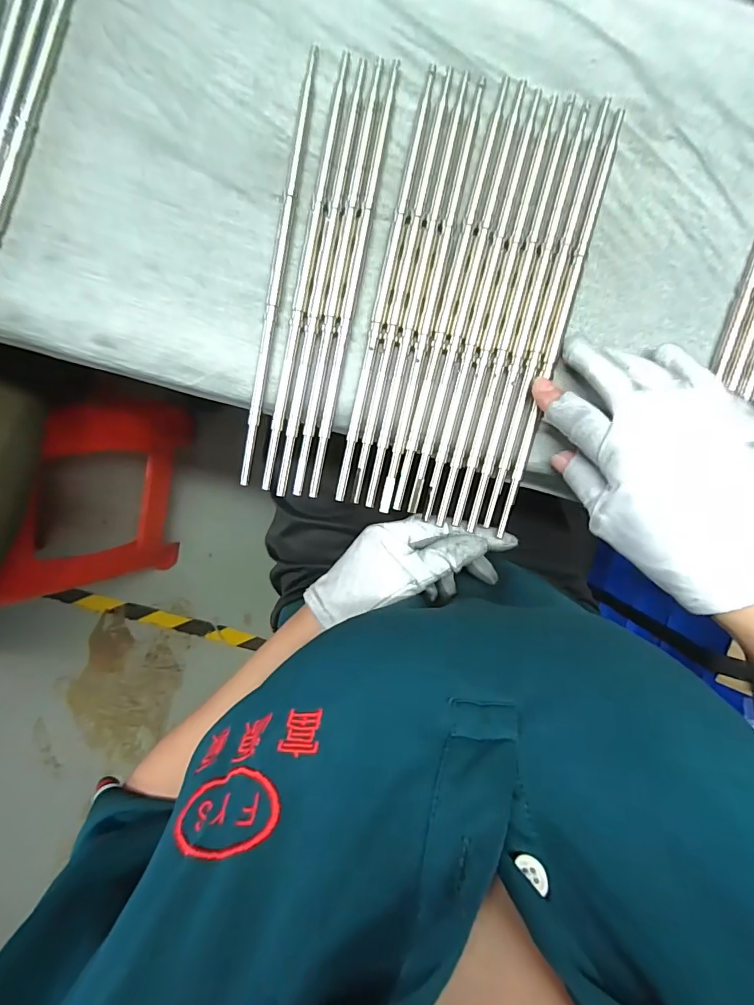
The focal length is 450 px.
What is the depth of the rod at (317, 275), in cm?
27.9
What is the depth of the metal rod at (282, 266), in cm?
27.9
